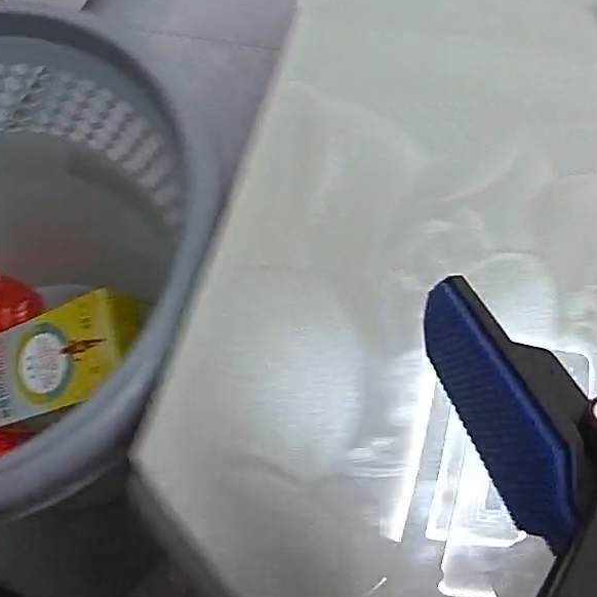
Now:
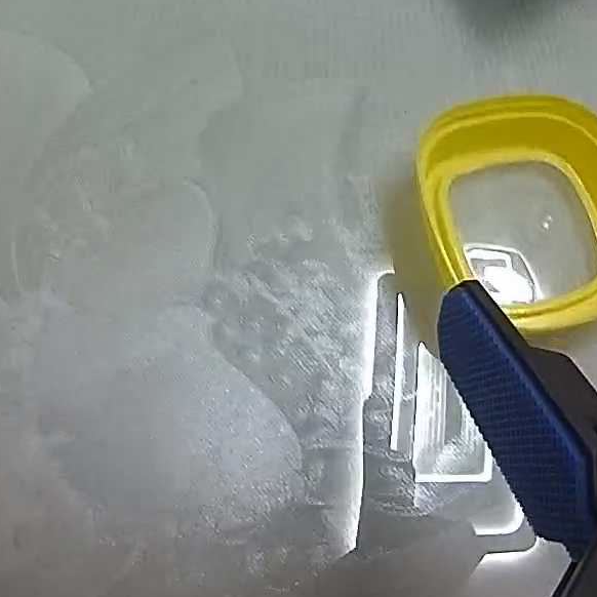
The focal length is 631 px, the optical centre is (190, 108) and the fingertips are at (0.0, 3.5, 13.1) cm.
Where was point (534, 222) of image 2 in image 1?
out of view
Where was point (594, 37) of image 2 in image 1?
out of view
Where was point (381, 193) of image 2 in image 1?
out of view
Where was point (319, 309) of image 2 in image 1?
out of view
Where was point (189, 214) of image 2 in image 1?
[532, 284]
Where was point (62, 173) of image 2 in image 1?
[418, 241]
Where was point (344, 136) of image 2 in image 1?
out of view
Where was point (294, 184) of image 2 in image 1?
out of view
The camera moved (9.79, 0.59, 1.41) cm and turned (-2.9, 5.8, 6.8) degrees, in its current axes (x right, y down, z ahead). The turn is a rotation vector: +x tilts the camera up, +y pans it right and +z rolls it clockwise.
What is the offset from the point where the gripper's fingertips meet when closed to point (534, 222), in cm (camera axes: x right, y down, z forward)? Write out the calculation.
In image 1: out of view, so can't triangulate
Depth by eye ≈ 16.3 cm
Right of the camera ≈ 10.1 cm
Down from the camera ≈ 3.4 cm
From the fingertips = (right, down, depth) − fingertips = (10.1, 3.4, 16.3) − (0.0, 3.5, 13.1) = (10.1, -0.1, 3.2) cm
Would the fingertips close on that exact spot? no
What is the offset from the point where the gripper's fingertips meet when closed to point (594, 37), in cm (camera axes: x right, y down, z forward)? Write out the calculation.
In image 1: out of view, so can't triangulate
Depth by eye ≈ 21.2 cm
Right of the camera ≈ 16.0 cm
Down from the camera ≈ -2.8 cm
From the fingertips = (right, down, depth) − fingertips = (16.0, -2.8, 21.2) − (0.0, 3.5, 13.1) = (16.0, -6.3, 8.1) cm
Would the fingertips close on that exact spot? no
